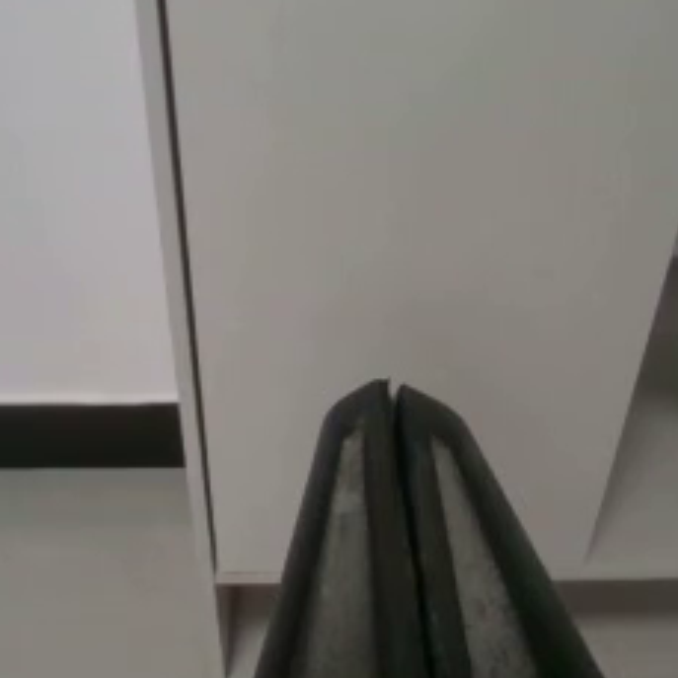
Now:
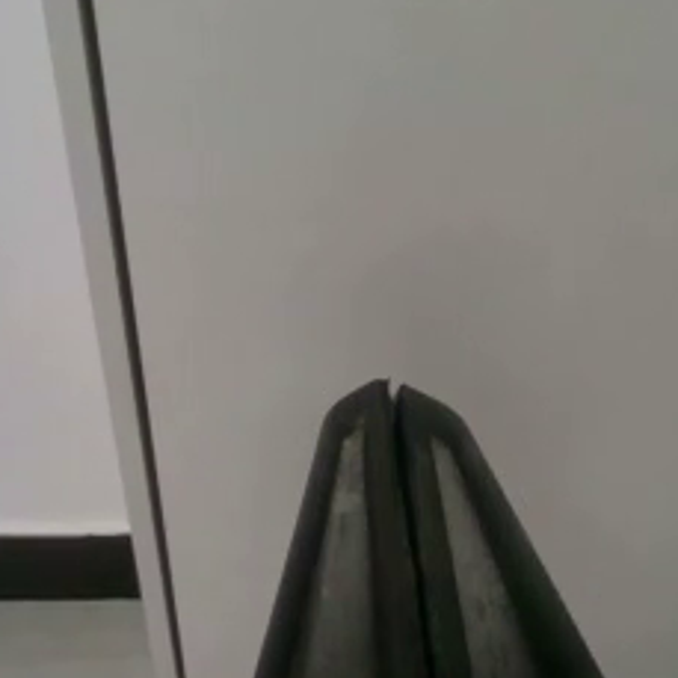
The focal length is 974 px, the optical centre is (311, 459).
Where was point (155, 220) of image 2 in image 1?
[201, 30]
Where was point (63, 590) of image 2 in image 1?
[96, 456]
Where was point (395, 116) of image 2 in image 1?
out of view
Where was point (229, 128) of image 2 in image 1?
out of view
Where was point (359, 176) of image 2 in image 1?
out of view
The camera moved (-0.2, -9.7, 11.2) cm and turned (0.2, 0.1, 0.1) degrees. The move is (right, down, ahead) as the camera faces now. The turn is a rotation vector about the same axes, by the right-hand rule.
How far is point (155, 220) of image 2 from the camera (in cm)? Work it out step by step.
Same point in image 1: (201, 30)
Lens distortion: small
Corrected for the turn = (201, 30) rotated by (-0.2, -0.1, -0.1) degrees = (199, 34)
Shift in y = 34 - 220 = -186 px
Pixels from centre = 34 - 459 = -425 px
Depth = (focal length × move down - pixels from centre × move ahead) / shift = (974 × (-9.7) - (-425) × 11.2) / (-186) = (-9447.8 - (-4760)) / (-186) = -4687.8 / (-186) = 25.2 cm
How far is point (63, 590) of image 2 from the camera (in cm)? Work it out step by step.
Same point in image 1: (96, 456)
Lens distortion: small
Corrected for the turn = (96, 456) rotated by (-0.2, -0.1, -0.1) degrees = (94, 460)
Shift in y = 460 - 590 = -130 px
Pixels from centre = 460 - 459 = 1 px
Depth = (focal length × move down - pixels from centre × move ahead) / shift = (974 × (-9.7) - 1 × 11.2) / (-130) = (-9447.8 - 11.2) / (-130) = -9459 / (-130) = 72.8 cm
